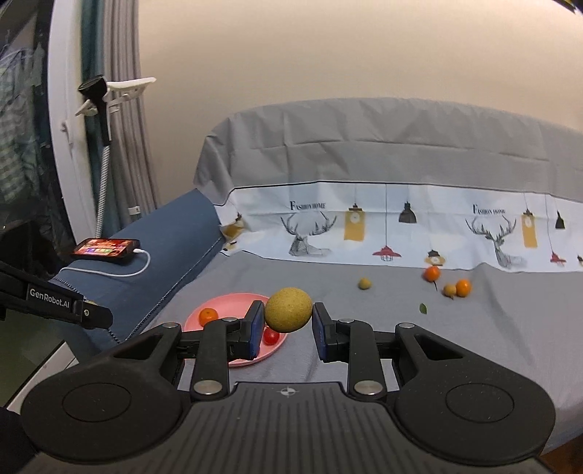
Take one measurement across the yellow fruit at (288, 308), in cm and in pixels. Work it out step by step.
Physical size ≈ 2.3 cm
Opposite edges: (288, 287), (288, 332)
Apparent size = 332 − 287 = 45 px
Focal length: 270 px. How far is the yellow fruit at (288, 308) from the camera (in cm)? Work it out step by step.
Distance from the camera = focal length × physical size ÷ apparent size = 270 × 2.3 ÷ 45 = 13.8 cm
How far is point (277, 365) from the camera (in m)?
0.420
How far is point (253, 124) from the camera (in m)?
0.844
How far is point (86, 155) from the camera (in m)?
0.868
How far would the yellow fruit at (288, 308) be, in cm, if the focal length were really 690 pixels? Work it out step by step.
Distance from the camera = focal length × physical size ÷ apparent size = 690 × 2.3 ÷ 45 = 35.3 cm
